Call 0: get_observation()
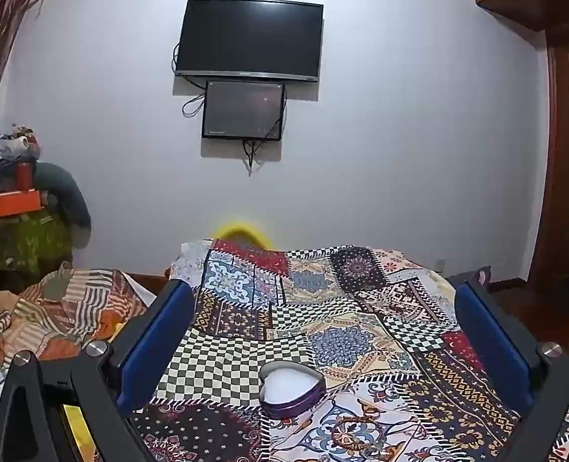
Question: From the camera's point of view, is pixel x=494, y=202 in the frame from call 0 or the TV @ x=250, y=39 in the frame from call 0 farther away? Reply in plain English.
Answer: Pixel x=494, y=202 in the frame from call 0, it's more distant.

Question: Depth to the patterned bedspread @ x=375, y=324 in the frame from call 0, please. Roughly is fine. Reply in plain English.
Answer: It's about 2 ft away.

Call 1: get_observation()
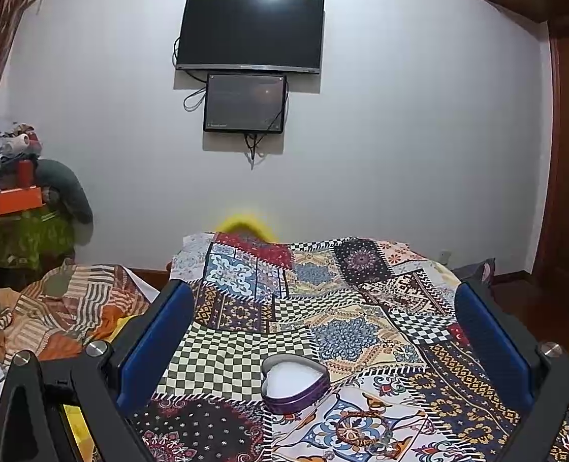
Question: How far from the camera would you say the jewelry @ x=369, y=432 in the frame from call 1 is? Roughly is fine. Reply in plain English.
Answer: I'd say 1 ft.

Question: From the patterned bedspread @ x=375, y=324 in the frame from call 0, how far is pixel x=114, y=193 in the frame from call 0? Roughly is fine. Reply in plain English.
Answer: They're about 5 ft apart.

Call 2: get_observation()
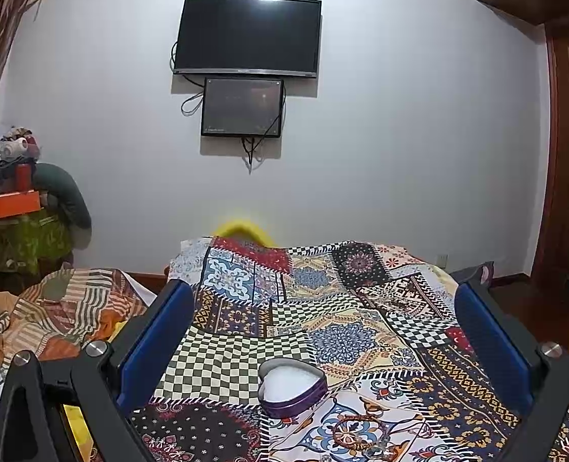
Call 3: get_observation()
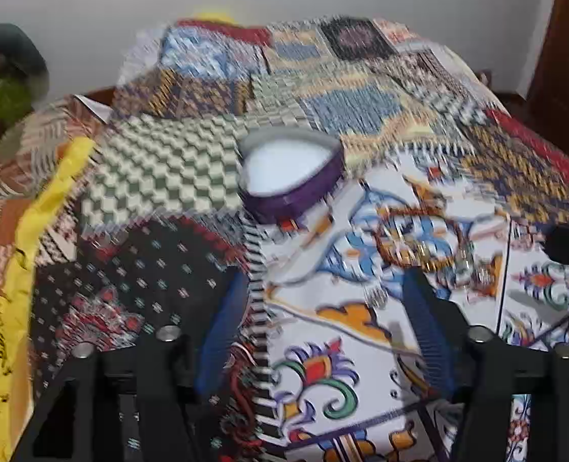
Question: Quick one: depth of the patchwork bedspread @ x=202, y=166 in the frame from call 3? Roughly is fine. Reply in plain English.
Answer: Roughly 1 ft from the viewpoint.

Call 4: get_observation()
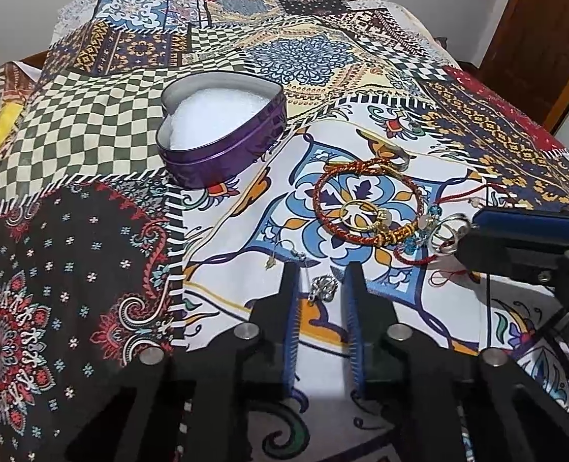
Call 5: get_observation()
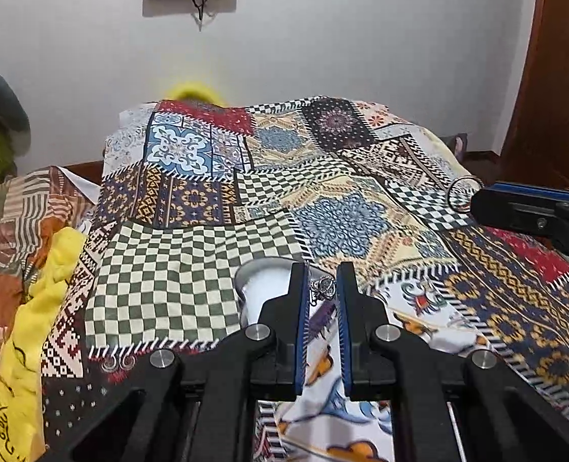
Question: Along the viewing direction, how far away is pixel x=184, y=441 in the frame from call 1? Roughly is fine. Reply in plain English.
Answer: Somewhere near 1 ft.

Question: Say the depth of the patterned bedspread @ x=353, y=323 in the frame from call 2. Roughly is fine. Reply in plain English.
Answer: Maybe 2 ft.

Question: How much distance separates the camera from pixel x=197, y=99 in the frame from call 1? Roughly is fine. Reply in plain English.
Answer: 5 ft, roughly.

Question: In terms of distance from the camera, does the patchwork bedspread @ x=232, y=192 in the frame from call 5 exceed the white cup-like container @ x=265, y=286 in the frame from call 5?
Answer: yes

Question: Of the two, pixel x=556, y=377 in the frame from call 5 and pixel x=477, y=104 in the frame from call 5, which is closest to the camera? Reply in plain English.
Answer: Pixel x=556, y=377 in the frame from call 5 is nearer the lens.

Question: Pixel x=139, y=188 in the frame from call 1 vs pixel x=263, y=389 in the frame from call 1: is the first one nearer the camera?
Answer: no

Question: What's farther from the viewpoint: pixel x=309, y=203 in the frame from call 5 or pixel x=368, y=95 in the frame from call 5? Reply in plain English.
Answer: That would be pixel x=368, y=95 in the frame from call 5.

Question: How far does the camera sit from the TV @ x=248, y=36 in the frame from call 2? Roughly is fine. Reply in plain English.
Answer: Roughly 4 ft.

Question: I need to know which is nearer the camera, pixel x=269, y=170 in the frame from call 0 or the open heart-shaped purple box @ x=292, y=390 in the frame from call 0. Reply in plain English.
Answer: I'd say the open heart-shaped purple box @ x=292, y=390 in the frame from call 0.

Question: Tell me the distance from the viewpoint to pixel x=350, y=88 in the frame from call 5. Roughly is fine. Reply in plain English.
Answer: About 5 ft.

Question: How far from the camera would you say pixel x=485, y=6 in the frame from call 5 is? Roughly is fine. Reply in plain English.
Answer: About 4 ft from the camera.

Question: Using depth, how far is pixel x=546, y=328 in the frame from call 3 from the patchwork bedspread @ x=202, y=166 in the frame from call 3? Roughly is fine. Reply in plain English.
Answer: roughly 1 ft

